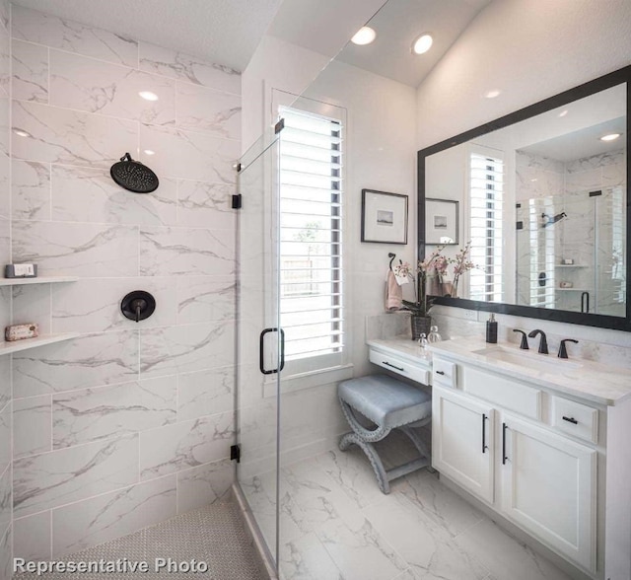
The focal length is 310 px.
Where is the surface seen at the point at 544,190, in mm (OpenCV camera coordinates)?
(862, -373, 1156)

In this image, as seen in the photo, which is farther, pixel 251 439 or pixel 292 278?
pixel 251 439

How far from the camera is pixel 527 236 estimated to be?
50.9 inches

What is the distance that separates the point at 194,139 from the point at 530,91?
1570mm

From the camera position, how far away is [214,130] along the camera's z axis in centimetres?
176

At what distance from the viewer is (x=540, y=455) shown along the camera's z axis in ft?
3.09

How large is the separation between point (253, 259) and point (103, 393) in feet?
3.35

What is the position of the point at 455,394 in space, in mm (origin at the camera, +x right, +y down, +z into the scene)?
(568, 420, 1242)

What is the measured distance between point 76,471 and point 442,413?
5.84 ft

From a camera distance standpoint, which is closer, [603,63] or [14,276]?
[603,63]

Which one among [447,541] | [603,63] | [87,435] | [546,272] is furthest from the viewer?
[87,435]

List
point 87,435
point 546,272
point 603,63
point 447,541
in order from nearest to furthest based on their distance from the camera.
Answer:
point 603,63, point 447,541, point 546,272, point 87,435

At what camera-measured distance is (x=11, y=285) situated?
53.6 inches

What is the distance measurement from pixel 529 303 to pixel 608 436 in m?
0.64

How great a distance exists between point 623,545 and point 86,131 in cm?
234

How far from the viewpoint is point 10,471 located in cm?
140

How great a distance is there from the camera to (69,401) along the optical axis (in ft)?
4.93

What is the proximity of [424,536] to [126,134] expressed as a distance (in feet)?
7.14

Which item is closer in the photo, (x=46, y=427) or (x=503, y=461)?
(x=503, y=461)

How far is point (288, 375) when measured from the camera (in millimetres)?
1472

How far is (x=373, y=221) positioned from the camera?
4.70 ft

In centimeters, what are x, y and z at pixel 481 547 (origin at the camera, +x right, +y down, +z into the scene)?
(51, 79, 94)

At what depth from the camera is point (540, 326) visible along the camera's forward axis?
122 cm
